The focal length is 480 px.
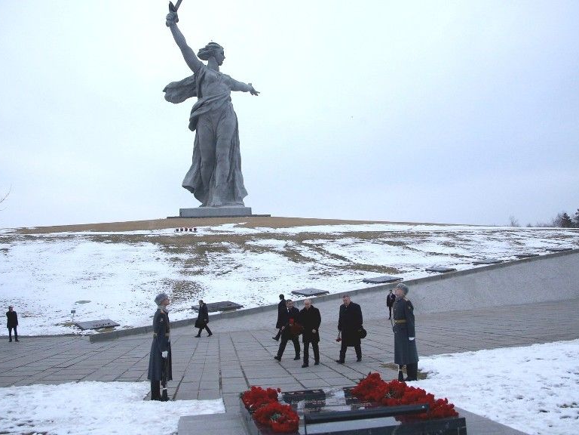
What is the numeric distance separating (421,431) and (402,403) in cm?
51

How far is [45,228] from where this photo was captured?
3929cm

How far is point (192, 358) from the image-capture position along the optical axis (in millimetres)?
10690

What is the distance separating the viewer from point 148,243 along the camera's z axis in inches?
1110

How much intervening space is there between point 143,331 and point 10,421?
951 cm

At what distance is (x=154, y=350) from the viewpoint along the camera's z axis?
7091 millimetres

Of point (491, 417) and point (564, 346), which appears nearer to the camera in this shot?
point (491, 417)

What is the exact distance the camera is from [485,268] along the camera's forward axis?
20.9 metres

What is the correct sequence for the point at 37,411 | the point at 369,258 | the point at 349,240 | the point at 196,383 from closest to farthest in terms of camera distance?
the point at 37,411 < the point at 196,383 < the point at 369,258 < the point at 349,240

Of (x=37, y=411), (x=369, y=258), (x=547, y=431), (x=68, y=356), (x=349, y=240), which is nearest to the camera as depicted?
(x=547, y=431)

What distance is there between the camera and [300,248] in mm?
27168

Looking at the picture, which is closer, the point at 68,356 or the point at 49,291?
the point at 68,356

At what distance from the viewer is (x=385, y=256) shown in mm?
25600

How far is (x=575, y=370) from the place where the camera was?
22.8 ft

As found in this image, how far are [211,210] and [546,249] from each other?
23.8 meters

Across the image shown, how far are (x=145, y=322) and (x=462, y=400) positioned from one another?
12.2 meters

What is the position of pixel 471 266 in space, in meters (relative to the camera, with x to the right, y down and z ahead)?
(8.42, 2.25, 21.95)

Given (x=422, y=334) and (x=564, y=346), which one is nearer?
(x=564, y=346)

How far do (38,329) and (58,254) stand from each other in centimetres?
1065

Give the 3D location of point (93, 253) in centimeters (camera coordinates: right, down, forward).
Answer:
(-1061, 193, 2584)

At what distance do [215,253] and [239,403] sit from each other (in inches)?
763

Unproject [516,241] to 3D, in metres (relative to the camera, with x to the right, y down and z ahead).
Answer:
(14.28, 1.49, 29.81)

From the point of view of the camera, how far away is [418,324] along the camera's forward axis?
48.2ft
